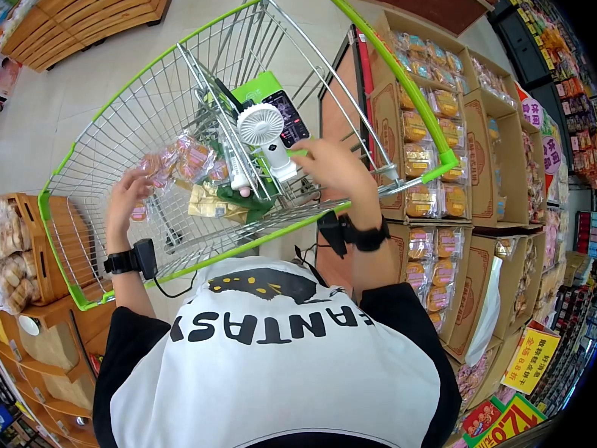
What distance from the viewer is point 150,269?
1.117 ft

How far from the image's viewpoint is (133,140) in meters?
0.572

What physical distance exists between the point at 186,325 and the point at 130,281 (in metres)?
0.203

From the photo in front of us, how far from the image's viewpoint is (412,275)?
54.9cm

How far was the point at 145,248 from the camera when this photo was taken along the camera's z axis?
330 millimetres

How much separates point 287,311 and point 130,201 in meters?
0.322

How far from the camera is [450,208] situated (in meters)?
0.523

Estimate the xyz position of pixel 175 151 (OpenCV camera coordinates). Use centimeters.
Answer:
(-43.9, -26.3, 72.8)

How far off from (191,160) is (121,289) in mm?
561

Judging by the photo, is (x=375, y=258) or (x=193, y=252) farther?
(x=193, y=252)

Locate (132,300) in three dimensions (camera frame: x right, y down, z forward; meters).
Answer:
(-0.277, 0.136, 0.307)

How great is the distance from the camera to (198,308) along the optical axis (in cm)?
22.4

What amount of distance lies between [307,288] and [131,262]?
0.990ft

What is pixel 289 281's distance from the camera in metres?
0.358

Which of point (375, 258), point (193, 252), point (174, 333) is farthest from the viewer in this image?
point (193, 252)

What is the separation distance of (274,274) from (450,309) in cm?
60.5

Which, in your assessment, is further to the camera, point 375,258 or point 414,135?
point 414,135

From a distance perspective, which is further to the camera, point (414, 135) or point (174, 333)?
point (414, 135)

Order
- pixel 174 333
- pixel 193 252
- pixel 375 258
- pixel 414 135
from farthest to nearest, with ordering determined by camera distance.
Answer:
pixel 193 252 → pixel 414 135 → pixel 375 258 → pixel 174 333

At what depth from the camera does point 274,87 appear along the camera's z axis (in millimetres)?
530

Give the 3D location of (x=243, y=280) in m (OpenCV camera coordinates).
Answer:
(-0.075, 0.079, 0.312)

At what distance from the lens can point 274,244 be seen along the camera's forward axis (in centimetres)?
126.6

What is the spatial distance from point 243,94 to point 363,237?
47.8cm
